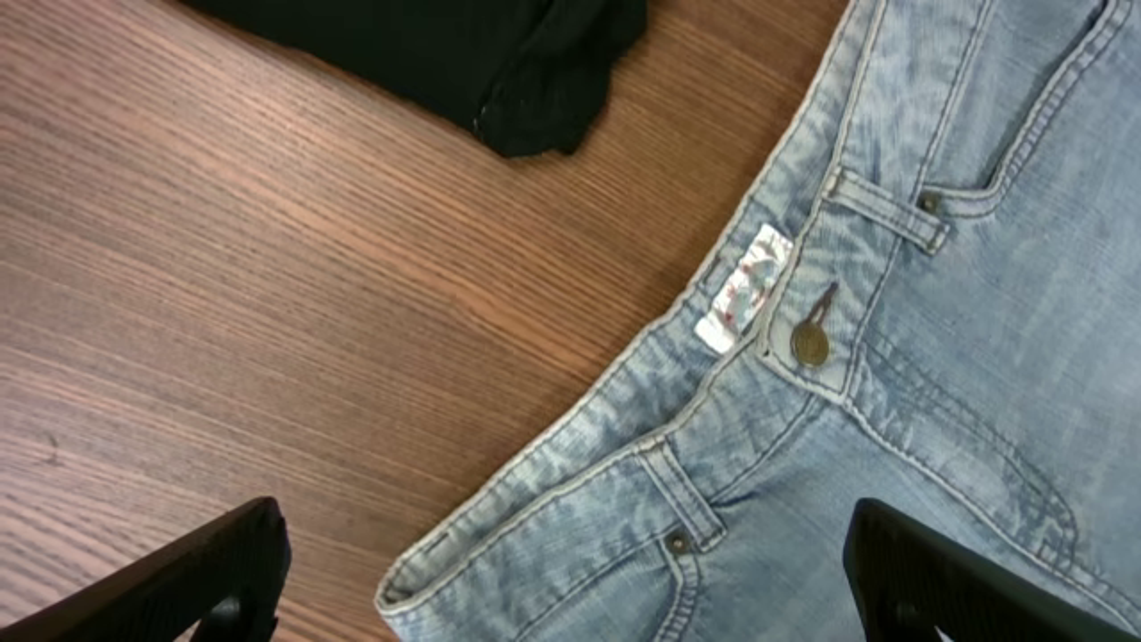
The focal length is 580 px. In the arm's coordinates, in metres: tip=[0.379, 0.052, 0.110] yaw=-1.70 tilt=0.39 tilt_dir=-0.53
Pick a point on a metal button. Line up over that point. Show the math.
Metal button: at (812, 334)
Going straight down, the gripper lands at: (517, 380)
Error right in the image ≈ 0.117 m
Error up in the image ≈ 0.016 m
Image right, in the arm's axes = (cos(yaw), sin(yaw)) = (cos(-1.70), sin(-1.70)) = (-0.129, -0.992)
Image up, in the arm's axes = (-sin(yaw), cos(yaw)) = (0.992, -0.129)
Move = error right · image right + error up · image up = 0.117 · (-0.129, -0.992) + 0.016 · (0.992, -0.129) = (0.001, -0.118) m
Goal = tip + move = (0.379, 0.052) + (0.001, -0.118) = (0.380, -0.066) m
Distance to move = √(0.001² + (-0.118)²) = 0.118 m
Lined up before moving (within 0.02 m)? 0.118 ≥ 0.02, so no
